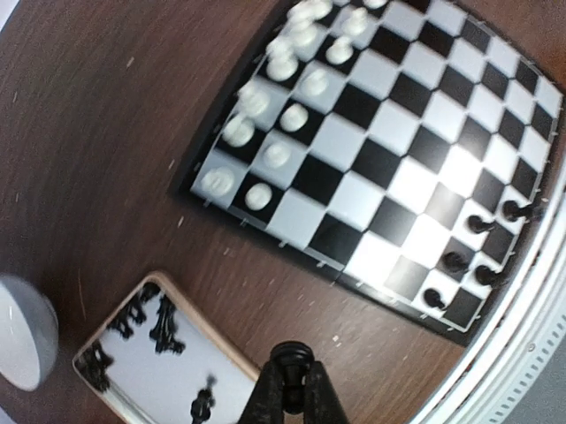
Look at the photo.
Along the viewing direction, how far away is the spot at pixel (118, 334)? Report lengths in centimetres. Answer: 24.2
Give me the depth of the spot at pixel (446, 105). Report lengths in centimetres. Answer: 20.1
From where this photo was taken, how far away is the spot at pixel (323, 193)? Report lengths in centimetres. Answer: 21.0
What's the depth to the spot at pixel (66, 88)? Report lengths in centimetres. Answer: 22.5
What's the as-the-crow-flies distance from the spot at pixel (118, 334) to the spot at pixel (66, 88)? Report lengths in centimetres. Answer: 25.4
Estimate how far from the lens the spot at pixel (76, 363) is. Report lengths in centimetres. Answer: 23.5
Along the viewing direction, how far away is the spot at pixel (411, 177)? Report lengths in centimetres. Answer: 20.7
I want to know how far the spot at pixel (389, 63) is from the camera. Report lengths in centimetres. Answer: 20.0
